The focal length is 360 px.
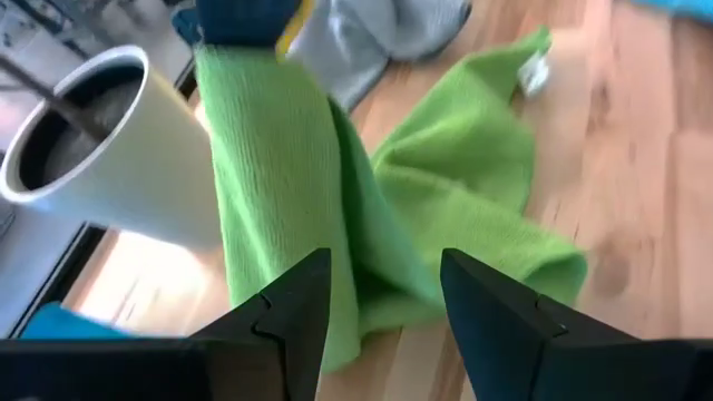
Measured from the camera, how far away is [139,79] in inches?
11.26

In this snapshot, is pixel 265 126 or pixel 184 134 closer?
pixel 265 126

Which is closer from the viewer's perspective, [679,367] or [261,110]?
[679,367]

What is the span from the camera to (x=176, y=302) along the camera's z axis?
32.0 cm

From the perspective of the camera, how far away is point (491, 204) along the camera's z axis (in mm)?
231

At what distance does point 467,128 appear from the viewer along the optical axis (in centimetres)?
25.1

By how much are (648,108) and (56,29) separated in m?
3.987

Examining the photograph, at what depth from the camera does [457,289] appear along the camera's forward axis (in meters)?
0.092

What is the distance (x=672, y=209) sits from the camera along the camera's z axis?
21.2 centimetres

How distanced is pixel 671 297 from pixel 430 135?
0.547 ft

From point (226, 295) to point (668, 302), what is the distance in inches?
11.85

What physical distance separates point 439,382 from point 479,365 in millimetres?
151

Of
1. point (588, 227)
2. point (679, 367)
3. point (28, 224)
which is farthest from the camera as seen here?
point (28, 224)

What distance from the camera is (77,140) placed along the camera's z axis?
279 millimetres

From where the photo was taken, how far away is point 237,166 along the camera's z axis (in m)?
0.125

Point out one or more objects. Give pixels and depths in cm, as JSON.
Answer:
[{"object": "grey towel", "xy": [368, 45], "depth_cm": 35.8}]

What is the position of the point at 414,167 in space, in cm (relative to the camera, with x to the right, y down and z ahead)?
(4.0, -2.6, 26.0)

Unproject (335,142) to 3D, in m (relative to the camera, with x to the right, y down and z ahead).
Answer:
(-0.009, -0.024, 0.142)
